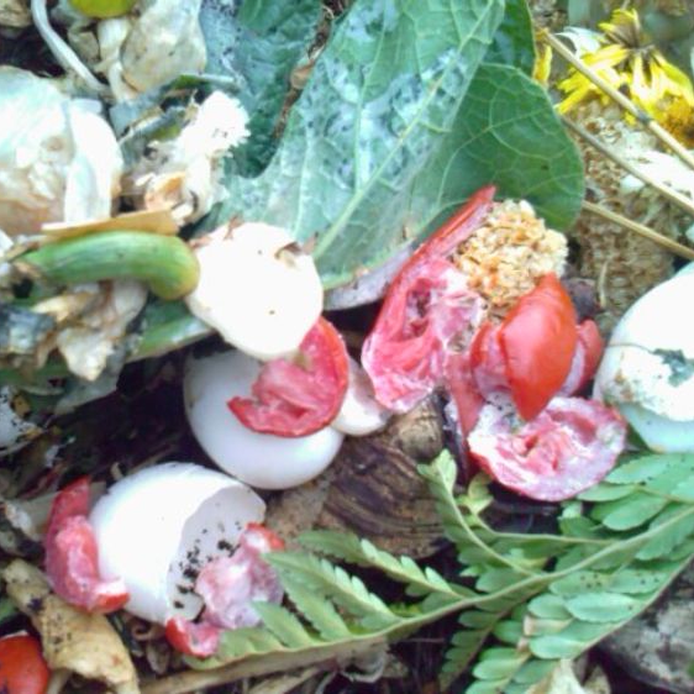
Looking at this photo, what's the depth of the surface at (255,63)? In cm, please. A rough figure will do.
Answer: 50cm
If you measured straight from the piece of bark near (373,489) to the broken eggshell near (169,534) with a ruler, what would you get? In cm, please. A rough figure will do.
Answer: 6cm
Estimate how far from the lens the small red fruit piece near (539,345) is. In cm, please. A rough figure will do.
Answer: 48cm
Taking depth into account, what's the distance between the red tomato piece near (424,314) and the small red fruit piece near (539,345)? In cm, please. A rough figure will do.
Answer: 3cm
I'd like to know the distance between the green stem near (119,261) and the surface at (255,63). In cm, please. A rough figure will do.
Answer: 10cm
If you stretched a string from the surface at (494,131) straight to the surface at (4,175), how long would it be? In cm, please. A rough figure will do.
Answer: 14cm
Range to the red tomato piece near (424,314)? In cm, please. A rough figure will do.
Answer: 50cm
